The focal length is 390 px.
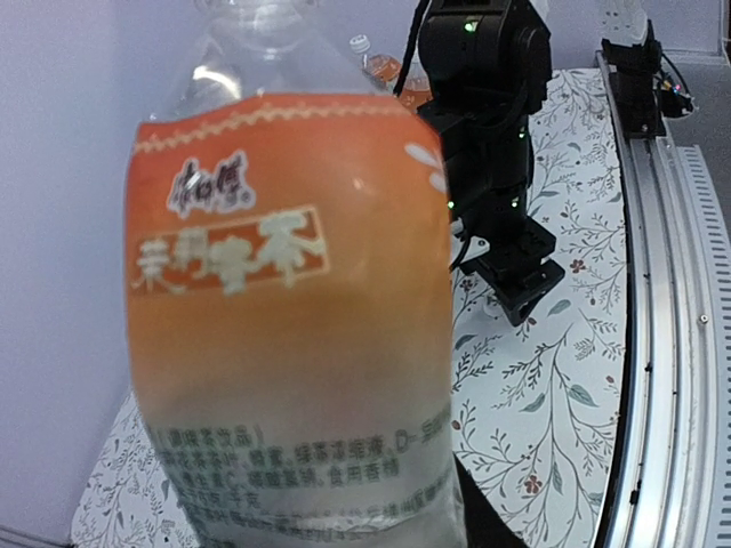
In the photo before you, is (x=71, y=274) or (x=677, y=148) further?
(x=71, y=274)

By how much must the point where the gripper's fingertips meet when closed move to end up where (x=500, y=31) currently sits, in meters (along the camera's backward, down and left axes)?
(-0.093, -0.189, -0.080)

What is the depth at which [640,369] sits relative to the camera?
0.294m

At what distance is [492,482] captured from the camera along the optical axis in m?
0.300

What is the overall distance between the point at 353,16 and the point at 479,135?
2.393 feet

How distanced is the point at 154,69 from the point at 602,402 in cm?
86.5

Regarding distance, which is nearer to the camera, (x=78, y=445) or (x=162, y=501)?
(x=162, y=501)

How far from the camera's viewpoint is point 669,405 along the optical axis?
0.261m

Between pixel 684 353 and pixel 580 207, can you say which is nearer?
pixel 684 353

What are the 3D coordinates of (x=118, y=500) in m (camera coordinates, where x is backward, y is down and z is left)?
(-0.448, 0.359, 0.378)

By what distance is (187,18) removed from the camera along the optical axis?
0.652 meters

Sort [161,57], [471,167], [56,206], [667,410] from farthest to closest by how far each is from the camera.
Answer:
[161,57]
[56,206]
[667,410]
[471,167]

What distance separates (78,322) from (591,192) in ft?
2.618

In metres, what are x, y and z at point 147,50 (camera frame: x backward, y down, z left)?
(-0.592, -0.422, 0.414)

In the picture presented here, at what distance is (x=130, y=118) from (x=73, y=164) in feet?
0.467

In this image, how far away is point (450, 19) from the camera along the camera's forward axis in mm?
207

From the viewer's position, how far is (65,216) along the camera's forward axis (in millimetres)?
504

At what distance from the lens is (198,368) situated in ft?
0.122

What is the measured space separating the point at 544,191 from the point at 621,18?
10.38 inches

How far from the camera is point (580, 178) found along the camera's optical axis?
0.457 metres

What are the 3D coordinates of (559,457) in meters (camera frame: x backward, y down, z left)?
(-0.287, 0.166, -0.174)

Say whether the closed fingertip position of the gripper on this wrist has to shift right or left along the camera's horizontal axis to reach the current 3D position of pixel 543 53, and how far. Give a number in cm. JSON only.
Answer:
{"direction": "right", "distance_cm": 11.3}

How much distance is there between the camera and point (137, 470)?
469mm

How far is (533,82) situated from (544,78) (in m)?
0.013

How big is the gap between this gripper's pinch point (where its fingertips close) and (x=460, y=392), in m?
0.299

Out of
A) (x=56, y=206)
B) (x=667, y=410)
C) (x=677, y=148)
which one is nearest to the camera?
(x=667, y=410)

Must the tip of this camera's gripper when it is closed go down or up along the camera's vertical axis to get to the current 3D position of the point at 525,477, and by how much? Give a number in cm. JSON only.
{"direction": "down", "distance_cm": 13.2}
